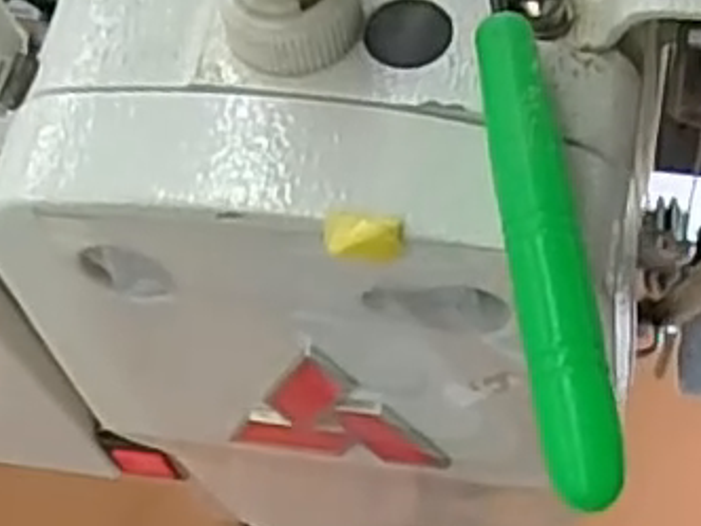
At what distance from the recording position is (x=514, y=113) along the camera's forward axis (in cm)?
16.0

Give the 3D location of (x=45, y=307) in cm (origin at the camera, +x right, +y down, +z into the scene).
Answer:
(-4.7, 0.7, 19.9)

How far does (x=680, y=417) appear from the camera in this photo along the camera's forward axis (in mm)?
413

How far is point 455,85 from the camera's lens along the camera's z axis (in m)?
0.17

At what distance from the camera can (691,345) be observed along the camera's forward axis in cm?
42.6

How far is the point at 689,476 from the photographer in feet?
1.33

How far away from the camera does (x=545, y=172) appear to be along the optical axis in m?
0.16

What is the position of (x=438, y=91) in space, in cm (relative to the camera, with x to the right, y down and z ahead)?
(1.2, -2.3, 17.1)

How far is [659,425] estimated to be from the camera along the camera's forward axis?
412mm

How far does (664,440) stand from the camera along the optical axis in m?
0.41

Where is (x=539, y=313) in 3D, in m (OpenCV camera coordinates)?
(0.022, 0.006, 0.148)

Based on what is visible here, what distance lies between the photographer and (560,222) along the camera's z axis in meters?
0.15

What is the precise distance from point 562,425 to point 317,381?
7.0 centimetres
